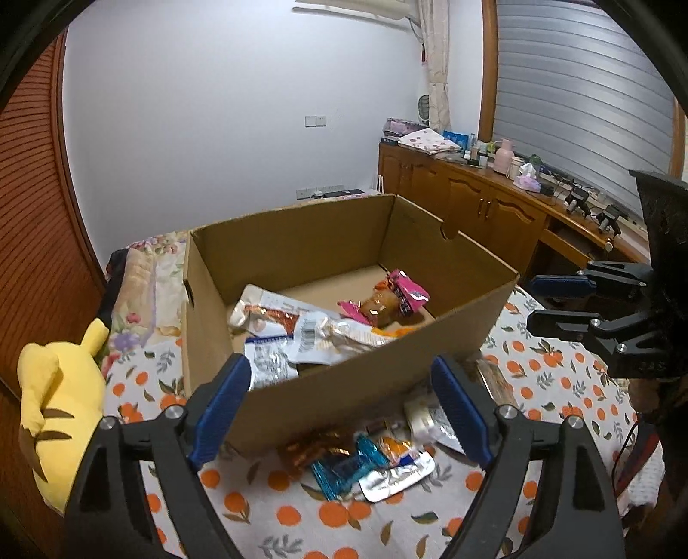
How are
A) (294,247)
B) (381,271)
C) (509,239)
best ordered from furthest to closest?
1. (509,239)
2. (381,271)
3. (294,247)

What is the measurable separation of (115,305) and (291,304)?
25.27 inches

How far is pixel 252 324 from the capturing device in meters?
0.319

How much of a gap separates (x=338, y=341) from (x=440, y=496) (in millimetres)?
195

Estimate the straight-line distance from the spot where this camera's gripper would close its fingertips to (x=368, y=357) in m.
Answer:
0.037

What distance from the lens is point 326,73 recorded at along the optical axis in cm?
152.1

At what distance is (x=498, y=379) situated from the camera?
0.240m

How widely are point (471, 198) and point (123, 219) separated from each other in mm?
2447

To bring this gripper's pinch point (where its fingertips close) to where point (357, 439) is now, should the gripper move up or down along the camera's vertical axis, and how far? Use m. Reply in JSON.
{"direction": "down", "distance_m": 0.100}

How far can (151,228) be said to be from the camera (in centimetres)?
161.0

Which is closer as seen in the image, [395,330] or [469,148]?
[395,330]

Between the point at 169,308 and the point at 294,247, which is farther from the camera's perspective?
the point at 169,308

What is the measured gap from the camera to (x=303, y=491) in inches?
6.95

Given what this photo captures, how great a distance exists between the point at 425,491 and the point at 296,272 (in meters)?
0.326

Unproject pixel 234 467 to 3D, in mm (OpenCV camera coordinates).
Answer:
(-99, 168, 187)

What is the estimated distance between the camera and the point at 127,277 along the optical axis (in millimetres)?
674

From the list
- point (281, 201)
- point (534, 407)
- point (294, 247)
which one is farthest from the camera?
point (281, 201)

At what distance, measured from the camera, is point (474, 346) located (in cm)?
27.8

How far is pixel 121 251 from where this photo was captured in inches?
31.66

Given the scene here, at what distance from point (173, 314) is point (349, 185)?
6.268 feet

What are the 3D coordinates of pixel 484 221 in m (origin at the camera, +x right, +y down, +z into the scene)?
(0.848, -0.380, 1.381)

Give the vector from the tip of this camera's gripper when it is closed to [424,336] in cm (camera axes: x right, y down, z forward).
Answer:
(6.0, 0.2, 5.2)

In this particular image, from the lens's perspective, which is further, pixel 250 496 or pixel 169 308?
pixel 169 308

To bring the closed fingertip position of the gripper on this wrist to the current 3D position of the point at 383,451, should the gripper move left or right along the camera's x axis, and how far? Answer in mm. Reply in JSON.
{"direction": "right", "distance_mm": 37}

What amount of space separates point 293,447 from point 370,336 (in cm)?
14.4

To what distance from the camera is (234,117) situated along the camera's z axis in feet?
4.800

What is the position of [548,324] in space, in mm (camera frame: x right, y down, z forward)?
(129, 25, 127)
